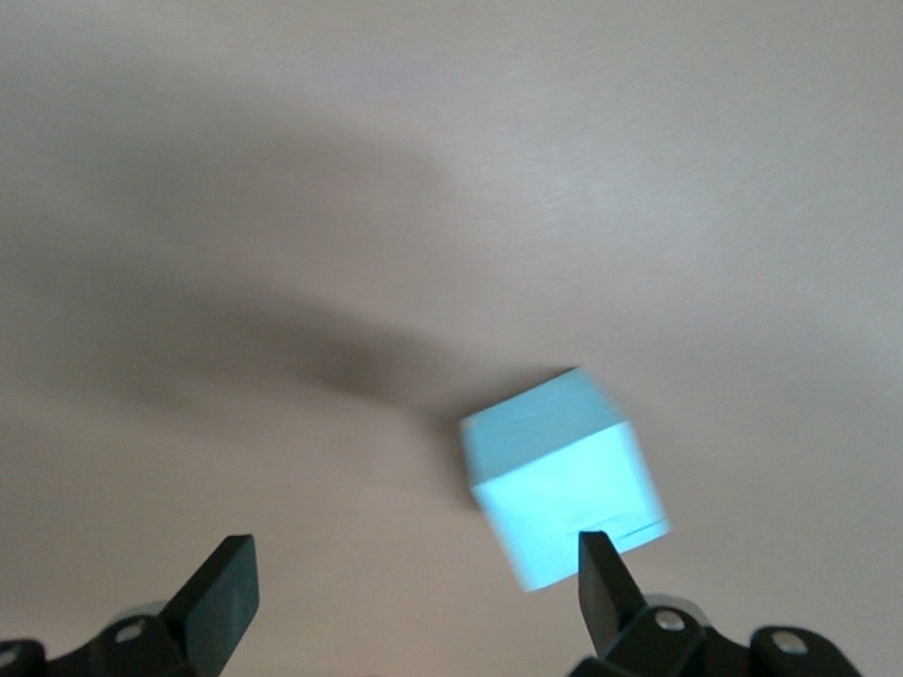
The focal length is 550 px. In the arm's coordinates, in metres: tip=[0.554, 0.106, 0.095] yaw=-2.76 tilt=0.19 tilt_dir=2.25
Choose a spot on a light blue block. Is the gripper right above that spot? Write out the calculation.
Light blue block: pixel (565, 473)
Spot straight below the gripper: (417, 404)
Gap right in the picture ≈ 0.057 m
Gap up in the picture ≈ -0.007 m
Picture right, in the arm's axes = (cos(yaw), sin(yaw)) = (cos(-2.76), sin(-2.76)) = (-0.928, -0.372)
Picture up, in the arm's axes = (-sin(yaw), cos(yaw)) = (0.372, -0.928)
Move = gap right · picture right + gap up · picture up = 0.057 · (-0.928, -0.372) + (-0.007) · (0.372, -0.928) = (-0.056, -0.015) m
New position = tip + move = (0.554, 0.106) + (-0.056, -0.015) = (0.498, 0.091) m
Length of the move = √((-0.056)² + (-0.015)²) = 0.058 m
Lined up (within 0.02 m)? 0.058 ≥ 0.02, so no
